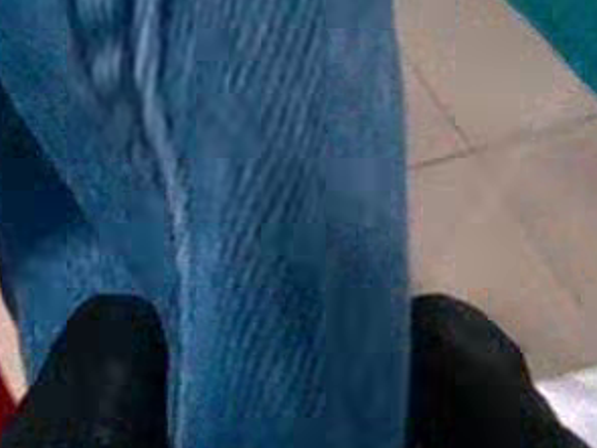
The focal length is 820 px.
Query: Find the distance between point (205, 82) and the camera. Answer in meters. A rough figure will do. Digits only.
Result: 0.07
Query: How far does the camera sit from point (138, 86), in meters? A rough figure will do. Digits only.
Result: 0.07
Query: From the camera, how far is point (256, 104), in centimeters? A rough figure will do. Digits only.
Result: 7
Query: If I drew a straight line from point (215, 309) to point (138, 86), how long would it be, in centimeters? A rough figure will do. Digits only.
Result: 2
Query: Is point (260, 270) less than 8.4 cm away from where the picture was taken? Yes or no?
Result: yes
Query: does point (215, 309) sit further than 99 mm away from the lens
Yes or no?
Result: no
